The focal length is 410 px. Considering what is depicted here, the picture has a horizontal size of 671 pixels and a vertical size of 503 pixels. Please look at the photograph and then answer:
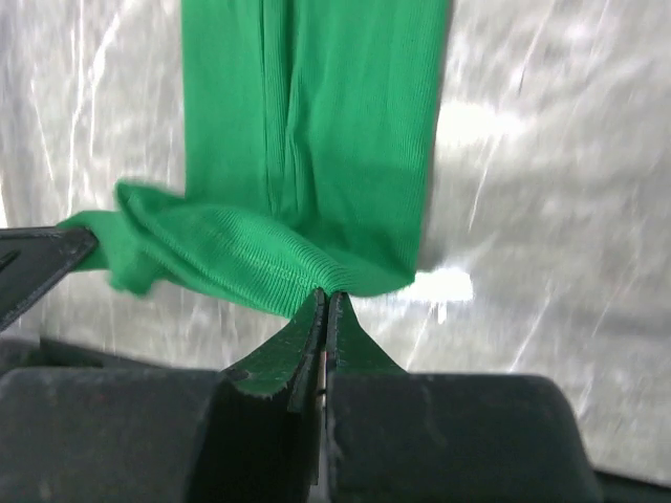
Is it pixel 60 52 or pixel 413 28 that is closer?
pixel 413 28

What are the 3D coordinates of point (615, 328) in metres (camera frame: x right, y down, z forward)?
(0.128, 0.037, 0.191)

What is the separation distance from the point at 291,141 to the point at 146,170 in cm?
15.5

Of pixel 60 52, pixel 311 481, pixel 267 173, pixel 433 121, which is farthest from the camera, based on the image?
pixel 60 52

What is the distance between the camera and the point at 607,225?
0.615 feet

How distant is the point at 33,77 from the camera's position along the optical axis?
1.293 feet

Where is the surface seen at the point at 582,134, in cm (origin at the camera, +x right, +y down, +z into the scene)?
(10.9, -5.3, 18.7)

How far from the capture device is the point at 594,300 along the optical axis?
0.636 ft

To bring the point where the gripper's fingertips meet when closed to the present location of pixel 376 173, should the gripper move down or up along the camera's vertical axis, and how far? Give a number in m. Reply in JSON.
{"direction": "up", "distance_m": 0.061}

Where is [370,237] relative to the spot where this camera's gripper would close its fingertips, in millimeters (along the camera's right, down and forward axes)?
(21, -25, 87)

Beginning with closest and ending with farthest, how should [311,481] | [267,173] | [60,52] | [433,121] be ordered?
[311,481], [433,121], [267,173], [60,52]

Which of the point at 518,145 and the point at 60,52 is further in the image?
the point at 60,52

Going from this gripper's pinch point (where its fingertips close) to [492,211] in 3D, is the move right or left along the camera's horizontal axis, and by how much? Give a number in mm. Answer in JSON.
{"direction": "right", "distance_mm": 81}

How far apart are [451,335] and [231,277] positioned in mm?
125

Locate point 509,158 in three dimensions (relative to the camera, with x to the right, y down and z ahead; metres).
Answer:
(0.082, -0.045, 0.203)

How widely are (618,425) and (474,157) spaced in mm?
148

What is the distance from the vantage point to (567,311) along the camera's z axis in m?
0.200

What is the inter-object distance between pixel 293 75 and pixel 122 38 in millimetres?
179

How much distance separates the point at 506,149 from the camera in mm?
203

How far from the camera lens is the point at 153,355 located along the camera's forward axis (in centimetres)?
36.5

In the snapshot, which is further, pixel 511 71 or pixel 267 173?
pixel 267 173

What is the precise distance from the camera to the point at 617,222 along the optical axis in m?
0.185

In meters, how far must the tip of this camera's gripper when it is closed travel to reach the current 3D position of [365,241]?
0.092

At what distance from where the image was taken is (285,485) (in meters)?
0.066

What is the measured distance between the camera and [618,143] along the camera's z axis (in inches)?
7.13

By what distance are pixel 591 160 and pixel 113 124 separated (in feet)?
1.159

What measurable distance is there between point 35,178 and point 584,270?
1.617 feet
